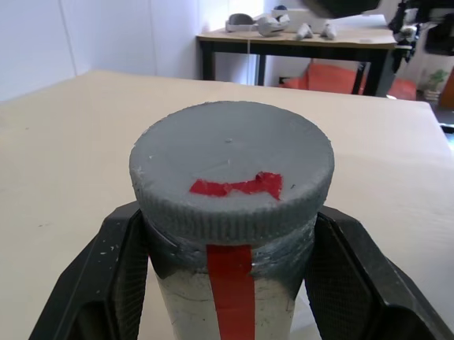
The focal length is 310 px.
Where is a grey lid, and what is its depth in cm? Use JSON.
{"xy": [225, 141], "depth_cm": 7.5}
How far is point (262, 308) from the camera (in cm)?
7.4
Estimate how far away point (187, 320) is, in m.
0.082
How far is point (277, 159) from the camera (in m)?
0.068
